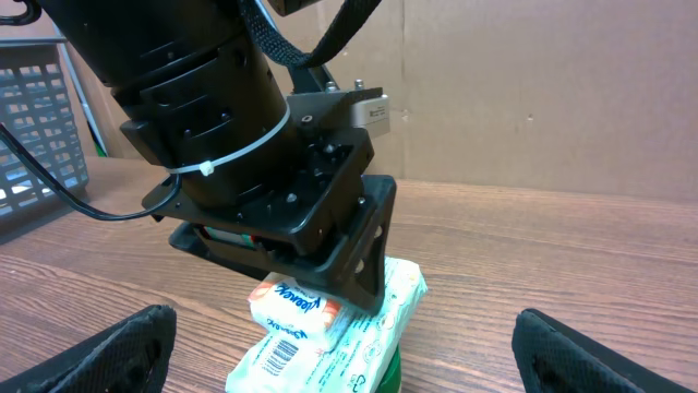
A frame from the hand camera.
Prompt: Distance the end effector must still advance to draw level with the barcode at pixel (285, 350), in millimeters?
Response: 56 mm.

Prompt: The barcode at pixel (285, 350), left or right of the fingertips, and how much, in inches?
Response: Maybe 1.2 in to the left.

